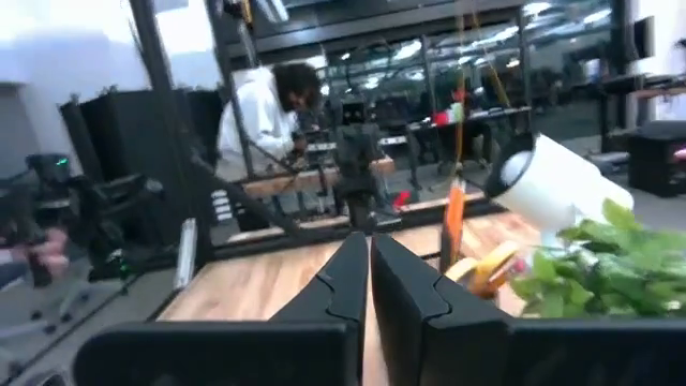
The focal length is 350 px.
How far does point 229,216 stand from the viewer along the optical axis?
1.921m

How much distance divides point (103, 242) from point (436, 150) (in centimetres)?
401.6

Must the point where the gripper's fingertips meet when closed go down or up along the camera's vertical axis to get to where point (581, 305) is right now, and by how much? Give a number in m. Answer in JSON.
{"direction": "down", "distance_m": 0.059}

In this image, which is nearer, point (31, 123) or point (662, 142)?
point (662, 142)

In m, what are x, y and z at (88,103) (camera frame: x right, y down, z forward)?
(-2.439, -0.835, 3.332)

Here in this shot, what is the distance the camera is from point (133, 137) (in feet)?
10.493

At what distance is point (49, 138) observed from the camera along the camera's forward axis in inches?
140.91

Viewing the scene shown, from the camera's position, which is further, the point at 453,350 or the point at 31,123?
the point at 31,123

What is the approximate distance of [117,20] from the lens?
140.54 inches

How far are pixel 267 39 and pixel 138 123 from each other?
6.651ft

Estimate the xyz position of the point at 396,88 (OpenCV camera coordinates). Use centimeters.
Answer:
(70.9, -131.6, 451.6)

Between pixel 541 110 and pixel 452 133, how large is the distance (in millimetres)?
1129

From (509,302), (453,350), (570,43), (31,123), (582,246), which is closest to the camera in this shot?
(453,350)

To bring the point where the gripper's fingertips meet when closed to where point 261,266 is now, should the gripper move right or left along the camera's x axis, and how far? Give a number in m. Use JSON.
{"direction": "left", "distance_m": 0.174}

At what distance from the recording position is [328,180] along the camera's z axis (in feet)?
5.757

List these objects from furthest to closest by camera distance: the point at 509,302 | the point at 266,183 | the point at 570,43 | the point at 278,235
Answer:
the point at 570,43 > the point at 266,183 > the point at 278,235 > the point at 509,302

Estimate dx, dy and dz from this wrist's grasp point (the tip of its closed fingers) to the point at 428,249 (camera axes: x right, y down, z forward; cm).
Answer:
(15.1, 9.2, 54.1)

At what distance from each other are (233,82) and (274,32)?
9.428 ft

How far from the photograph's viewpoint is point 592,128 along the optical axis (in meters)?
4.198

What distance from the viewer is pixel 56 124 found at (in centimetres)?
357.2

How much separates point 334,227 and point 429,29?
432.2 centimetres

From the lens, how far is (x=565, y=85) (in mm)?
4185

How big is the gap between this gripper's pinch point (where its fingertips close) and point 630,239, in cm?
19.9

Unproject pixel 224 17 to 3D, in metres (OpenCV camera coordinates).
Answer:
(-0.779, -1.150, 2.313)

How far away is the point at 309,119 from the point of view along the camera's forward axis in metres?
1.997

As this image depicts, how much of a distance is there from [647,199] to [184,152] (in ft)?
11.593

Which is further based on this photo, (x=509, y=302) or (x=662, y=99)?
(x=662, y=99)
